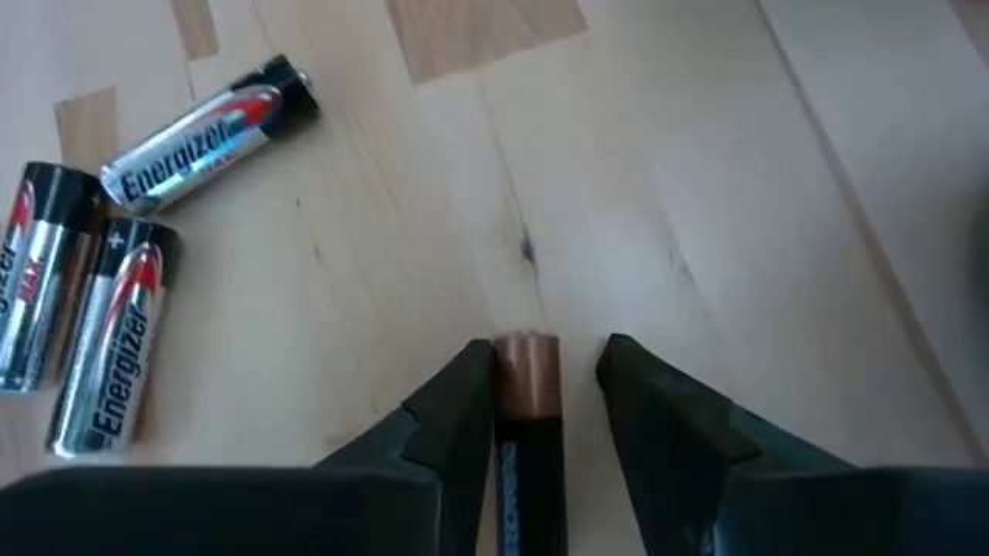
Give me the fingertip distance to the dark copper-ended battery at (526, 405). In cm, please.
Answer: 1.9 cm
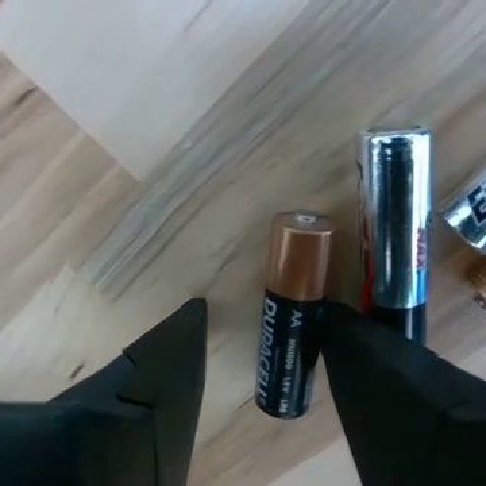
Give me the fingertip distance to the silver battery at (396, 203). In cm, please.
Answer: 4.6 cm
